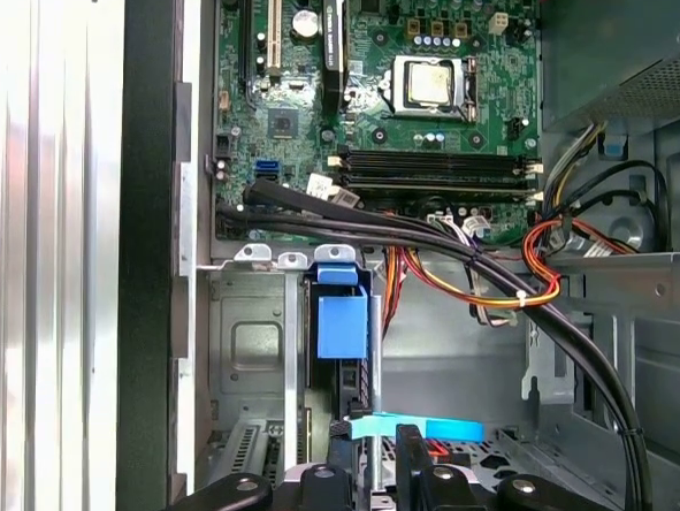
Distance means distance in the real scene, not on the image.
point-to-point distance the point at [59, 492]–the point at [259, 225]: 0.247 m
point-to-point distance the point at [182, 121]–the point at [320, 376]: 0.118 m
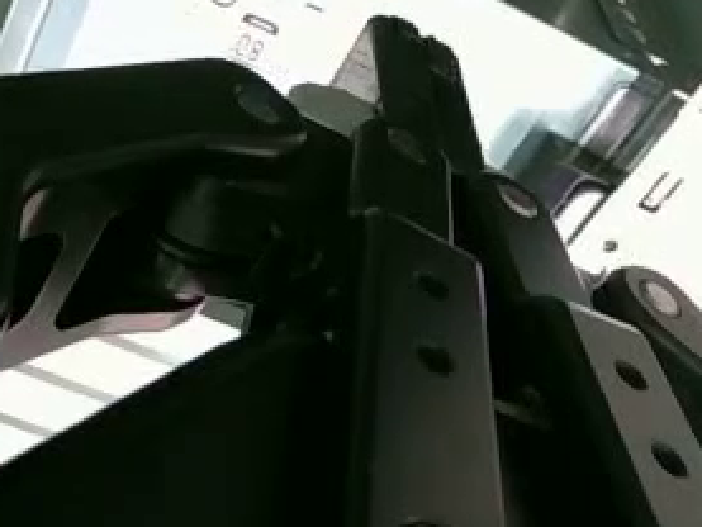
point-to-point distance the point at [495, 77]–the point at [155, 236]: 0.133 m
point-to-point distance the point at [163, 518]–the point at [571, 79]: 0.175 m
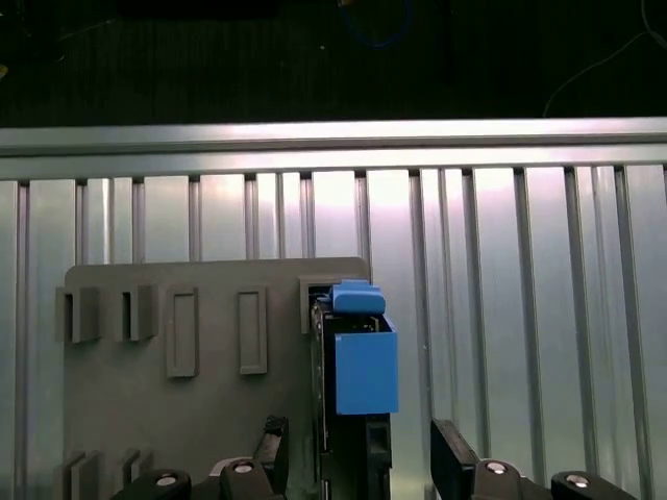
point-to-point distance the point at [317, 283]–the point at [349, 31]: 1.082 m
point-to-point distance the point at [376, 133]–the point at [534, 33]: 1.177 m
